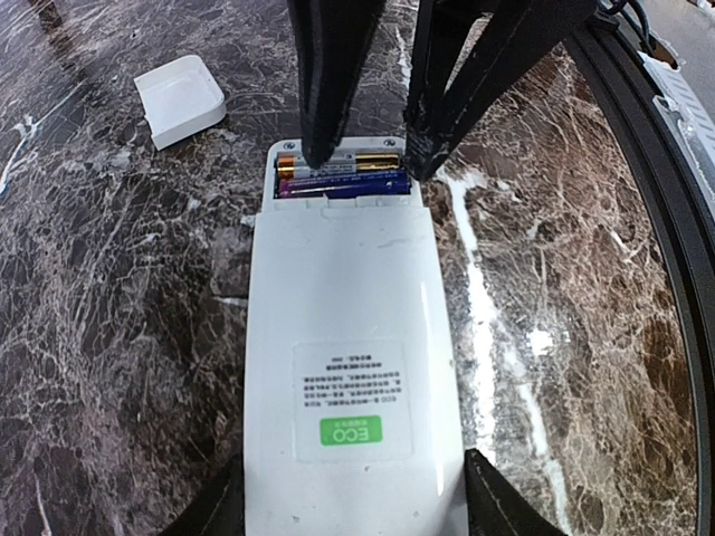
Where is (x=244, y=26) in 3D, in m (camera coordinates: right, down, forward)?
(-0.064, -0.150, 0.197)

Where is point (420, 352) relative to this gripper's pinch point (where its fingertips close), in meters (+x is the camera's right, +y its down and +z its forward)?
(0.016, -0.033, 0.003)

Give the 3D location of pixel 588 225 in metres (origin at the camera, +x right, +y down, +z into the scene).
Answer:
(0.099, -0.018, 0.136)

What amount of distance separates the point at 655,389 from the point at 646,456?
0.084 ft

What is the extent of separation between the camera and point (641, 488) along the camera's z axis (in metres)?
0.090

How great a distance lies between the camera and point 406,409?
0.089 meters

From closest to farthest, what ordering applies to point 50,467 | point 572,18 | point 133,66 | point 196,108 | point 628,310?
point 572,18
point 50,467
point 628,310
point 196,108
point 133,66

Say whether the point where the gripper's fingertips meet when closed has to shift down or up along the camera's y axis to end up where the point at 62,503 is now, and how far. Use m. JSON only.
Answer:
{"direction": "down", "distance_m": 0.023}

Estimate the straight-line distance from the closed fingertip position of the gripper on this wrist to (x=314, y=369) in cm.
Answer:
3.1

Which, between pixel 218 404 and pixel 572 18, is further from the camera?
pixel 218 404

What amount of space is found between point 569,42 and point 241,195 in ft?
0.803

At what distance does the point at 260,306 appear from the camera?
0.331 ft

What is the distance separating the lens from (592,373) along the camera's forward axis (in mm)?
110

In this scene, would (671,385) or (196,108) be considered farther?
(196,108)

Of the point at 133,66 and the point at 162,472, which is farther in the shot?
the point at 133,66

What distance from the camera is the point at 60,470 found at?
3.56 inches

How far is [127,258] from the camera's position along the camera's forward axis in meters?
0.126

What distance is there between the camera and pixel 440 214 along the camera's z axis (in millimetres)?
136

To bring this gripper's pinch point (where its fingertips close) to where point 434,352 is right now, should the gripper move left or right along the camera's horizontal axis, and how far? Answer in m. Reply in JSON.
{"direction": "right", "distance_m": 0.020}

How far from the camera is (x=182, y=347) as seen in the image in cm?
11.2

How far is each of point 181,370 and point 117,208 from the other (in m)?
0.075

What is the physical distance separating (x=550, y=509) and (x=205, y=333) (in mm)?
123

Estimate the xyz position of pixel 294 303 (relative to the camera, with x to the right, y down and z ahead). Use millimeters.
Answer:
(-14, 9, 101)

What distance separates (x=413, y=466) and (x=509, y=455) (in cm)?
3.8

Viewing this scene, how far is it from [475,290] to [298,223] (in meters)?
0.061

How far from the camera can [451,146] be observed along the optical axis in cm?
10.4

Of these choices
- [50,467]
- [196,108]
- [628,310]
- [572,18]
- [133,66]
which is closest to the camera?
[572,18]
